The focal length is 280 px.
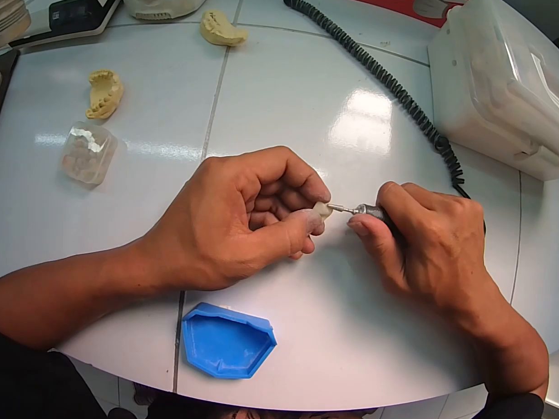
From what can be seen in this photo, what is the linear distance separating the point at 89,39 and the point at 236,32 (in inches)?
7.57

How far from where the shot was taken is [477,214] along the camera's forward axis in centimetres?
19.1

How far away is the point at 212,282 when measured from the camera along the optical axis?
17.4cm

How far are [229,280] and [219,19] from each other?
0.866ft

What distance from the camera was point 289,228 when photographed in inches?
7.23

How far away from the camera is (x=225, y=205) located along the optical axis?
6.51 inches

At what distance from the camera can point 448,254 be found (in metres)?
0.176

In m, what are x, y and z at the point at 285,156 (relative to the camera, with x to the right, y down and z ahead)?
(0.004, -0.036, 0.186)

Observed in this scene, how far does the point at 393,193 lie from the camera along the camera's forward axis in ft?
0.664

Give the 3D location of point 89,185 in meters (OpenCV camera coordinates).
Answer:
(-0.182, -0.021, 0.223)

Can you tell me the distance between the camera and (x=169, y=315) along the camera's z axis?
0.755 feet

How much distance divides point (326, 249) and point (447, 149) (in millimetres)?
172

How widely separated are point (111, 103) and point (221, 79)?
0.373 feet

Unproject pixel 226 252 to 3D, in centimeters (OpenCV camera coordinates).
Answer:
(-3.2, 2.7, 16.9)

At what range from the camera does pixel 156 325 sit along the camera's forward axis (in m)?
0.228

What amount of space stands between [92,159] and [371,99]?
29.0 centimetres

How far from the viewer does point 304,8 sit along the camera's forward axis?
258mm
